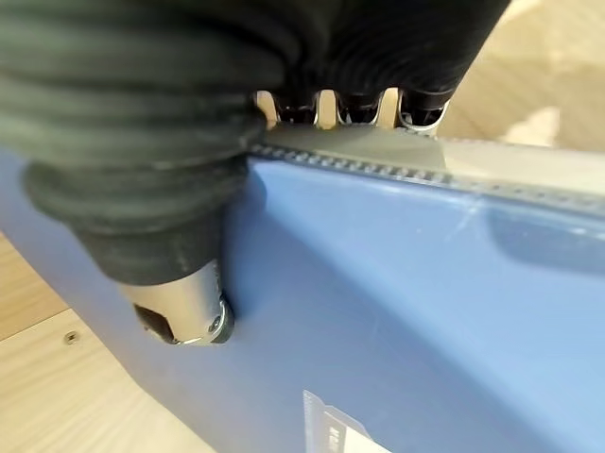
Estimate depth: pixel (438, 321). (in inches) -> 2.7 inches
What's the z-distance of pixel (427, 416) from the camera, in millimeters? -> 80 millimeters
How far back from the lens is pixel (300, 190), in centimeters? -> 6.9 centimeters
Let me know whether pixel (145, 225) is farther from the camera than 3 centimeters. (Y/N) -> Y
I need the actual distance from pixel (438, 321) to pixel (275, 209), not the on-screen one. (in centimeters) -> 4.6 centimeters
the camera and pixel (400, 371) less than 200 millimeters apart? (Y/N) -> Y
